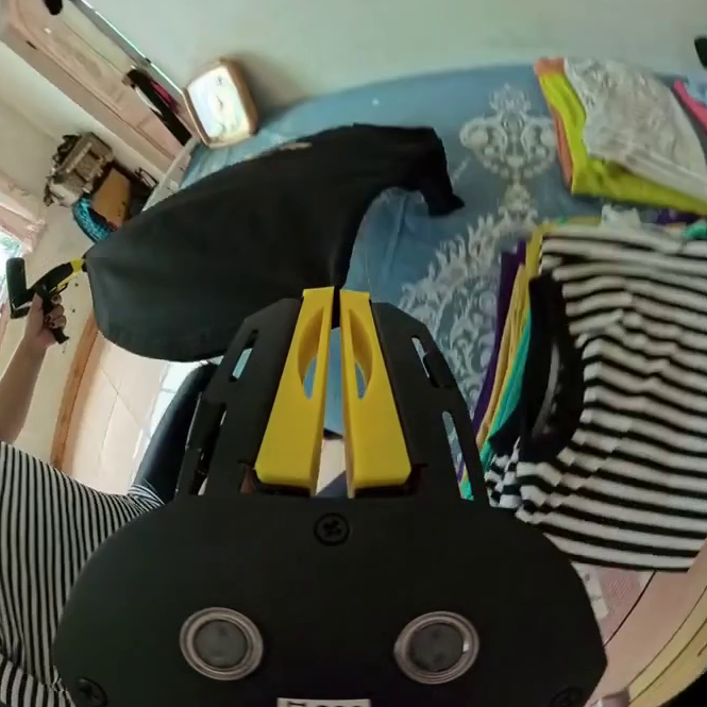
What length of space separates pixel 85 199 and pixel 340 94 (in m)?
2.231

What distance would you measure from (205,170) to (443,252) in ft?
3.664

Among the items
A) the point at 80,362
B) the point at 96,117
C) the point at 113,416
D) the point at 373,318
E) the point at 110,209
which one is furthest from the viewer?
the point at 80,362

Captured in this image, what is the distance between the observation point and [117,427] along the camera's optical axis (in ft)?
6.514

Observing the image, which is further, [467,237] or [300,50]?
[300,50]

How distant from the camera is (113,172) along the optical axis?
162.0 centimetres

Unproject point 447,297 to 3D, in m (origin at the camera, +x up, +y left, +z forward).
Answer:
(0.085, -0.148, 0.450)

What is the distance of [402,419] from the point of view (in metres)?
0.075

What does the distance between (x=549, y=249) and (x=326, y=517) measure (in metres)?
0.317

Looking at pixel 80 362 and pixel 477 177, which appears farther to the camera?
pixel 80 362

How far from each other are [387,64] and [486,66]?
0.305 m

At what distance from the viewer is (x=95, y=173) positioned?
56.64 inches

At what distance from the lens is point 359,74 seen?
687mm

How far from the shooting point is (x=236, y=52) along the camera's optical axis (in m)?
0.654

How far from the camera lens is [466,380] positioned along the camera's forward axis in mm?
407

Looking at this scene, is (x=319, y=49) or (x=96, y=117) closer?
(x=319, y=49)

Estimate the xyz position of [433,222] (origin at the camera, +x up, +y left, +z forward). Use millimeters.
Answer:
(230, -147, 491)

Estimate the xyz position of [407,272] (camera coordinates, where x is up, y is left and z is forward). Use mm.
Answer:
(135, -94, 490)

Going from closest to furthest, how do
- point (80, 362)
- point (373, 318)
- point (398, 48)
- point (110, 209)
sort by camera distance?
point (373, 318), point (398, 48), point (110, 209), point (80, 362)

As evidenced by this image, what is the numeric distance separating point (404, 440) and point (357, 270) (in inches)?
19.58

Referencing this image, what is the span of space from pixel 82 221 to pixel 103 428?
1.918 metres

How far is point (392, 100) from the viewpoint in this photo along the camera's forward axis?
2.064ft

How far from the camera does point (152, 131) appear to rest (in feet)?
4.382
